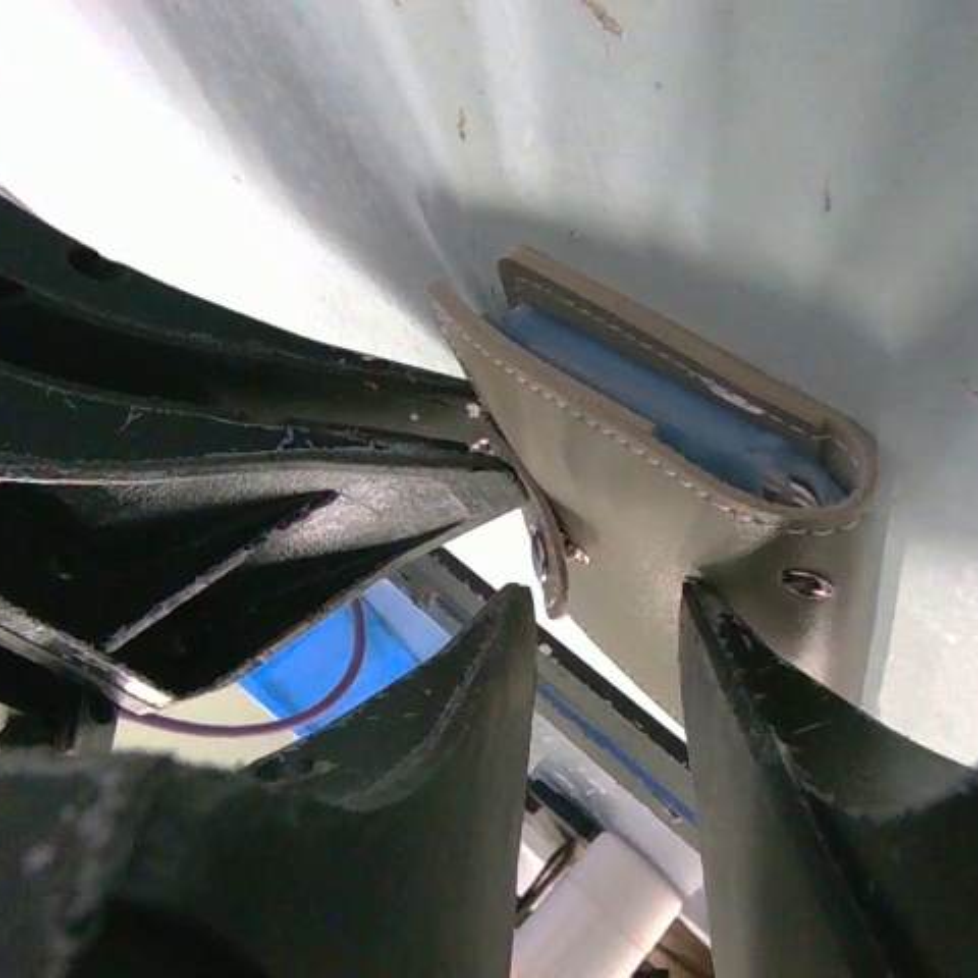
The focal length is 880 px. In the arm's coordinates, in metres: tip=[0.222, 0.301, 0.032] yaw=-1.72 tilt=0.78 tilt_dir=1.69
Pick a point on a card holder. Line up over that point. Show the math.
Card holder: pixel (701, 477)
Going straight down, the gripper lands at: (633, 568)
Gap right in the image ≈ 0.009 m
Gap up in the image ≈ 0.039 m
Image right, in the arm's axes = (cos(yaw), sin(yaw)) = (cos(-1.72), sin(-1.72)) = (-0.149, -0.989)
Image up, in the arm's axes = (-sin(yaw), cos(yaw)) = (0.989, -0.149)
Move = gap right * image right + gap up * image up = 0.009 * (-0.149, -0.989) + 0.039 * (0.989, -0.149) = (0.037, -0.015) m
Goal = tip + move = (0.222, 0.301) + (0.037, -0.015) = (0.259, 0.286) m
Length of the move = sqrt(0.037^2 + (-0.015)^2) = 0.040 m
Lined up already (within 0.02 m)? 0.040 >= 0.02, so no
